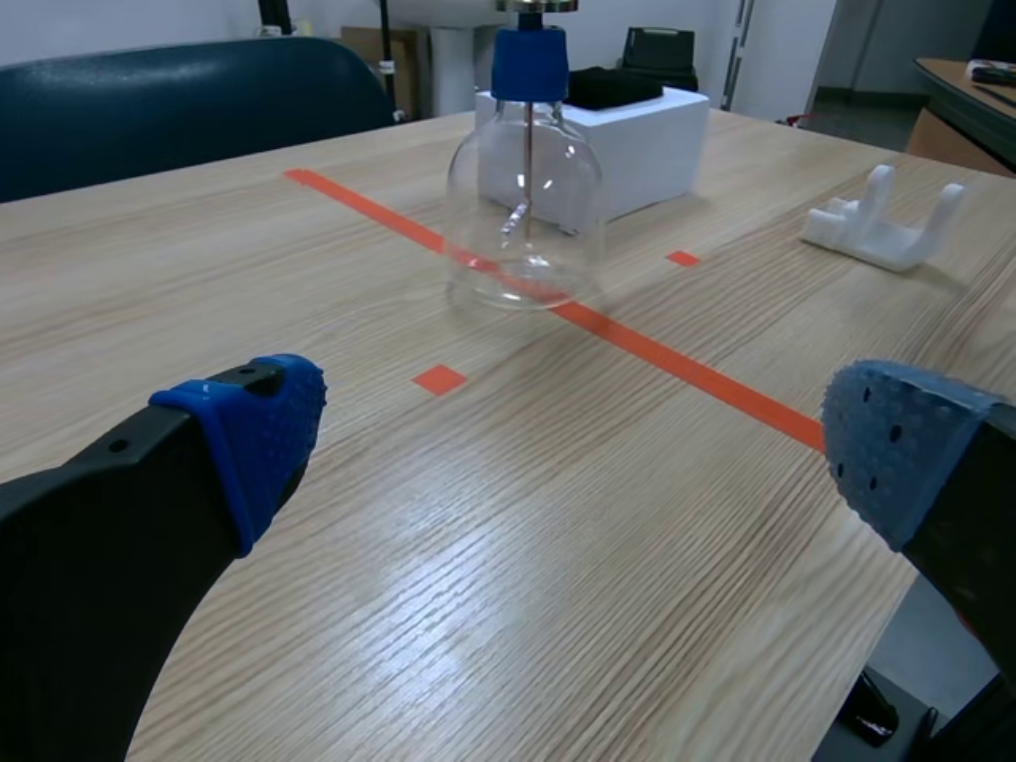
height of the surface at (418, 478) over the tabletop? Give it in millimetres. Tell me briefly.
Relative to the tabletop, the height of the surface at (418, 478) is 0 mm.
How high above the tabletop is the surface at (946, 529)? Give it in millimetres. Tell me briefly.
Measured up from the tabletop, the surface at (946, 529) is at 121 mm.
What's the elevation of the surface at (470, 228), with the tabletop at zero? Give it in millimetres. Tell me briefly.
Relative to the tabletop, the height of the surface at (470, 228) is 48 mm.
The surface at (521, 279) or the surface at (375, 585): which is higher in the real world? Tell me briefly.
Of the surface at (521, 279) and the surface at (375, 585), the surface at (521, 279) is higher.
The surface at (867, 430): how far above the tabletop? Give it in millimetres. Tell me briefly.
Relative to the tabletop, the height of the surface at (867, 430) is 123 mm.
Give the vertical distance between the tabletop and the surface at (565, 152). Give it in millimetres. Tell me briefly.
Measured up from the tabletop, the surface at (565, 152) is at 88 mm.
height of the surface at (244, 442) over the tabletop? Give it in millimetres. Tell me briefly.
Measured up from the tabletop, the surface at (244, 442) is at 123 mm.
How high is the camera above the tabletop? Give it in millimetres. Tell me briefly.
The camera is 183 mm above the tabletop.
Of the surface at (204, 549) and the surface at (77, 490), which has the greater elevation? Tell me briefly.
Of the surface at (204, 549) and the surface at (77, 490), the surface at (77, 490) is higher.
